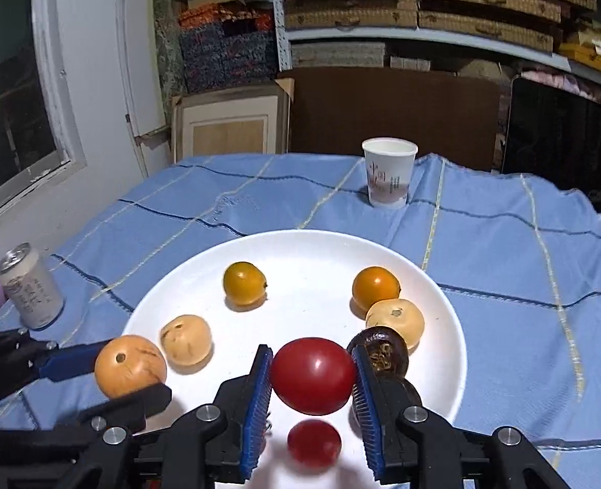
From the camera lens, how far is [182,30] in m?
1.32

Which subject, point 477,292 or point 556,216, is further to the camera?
point 556,216

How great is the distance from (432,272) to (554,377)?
16.6 cm

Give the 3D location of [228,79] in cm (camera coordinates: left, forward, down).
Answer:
(36.0, 139.8, -82.8)

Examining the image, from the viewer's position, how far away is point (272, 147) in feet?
4.29

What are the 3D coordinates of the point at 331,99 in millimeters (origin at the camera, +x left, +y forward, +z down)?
(-121, 1191, -591)

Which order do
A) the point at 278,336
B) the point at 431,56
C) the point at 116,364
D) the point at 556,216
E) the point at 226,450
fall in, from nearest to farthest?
the point at 226,450 → the point at 116,364 → the point at 278,336 → the point at 556,216 → the point at 431,56

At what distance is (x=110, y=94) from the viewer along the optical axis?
1.14 metres

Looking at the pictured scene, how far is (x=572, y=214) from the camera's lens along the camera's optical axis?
370 mm

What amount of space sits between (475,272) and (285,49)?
1275 millimetres

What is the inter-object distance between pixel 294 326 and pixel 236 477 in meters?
0.20

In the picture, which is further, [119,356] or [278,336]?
[278,336]

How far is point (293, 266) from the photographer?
30.6cm

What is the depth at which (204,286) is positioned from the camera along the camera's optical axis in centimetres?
28.8

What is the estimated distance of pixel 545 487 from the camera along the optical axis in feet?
0.12

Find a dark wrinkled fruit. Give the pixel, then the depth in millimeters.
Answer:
(383,353), 182 millimeters

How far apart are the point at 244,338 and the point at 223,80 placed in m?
1.51

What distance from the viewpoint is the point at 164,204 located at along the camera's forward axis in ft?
1.62

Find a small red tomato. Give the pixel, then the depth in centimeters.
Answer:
(314, 443), 14.6 centimeters
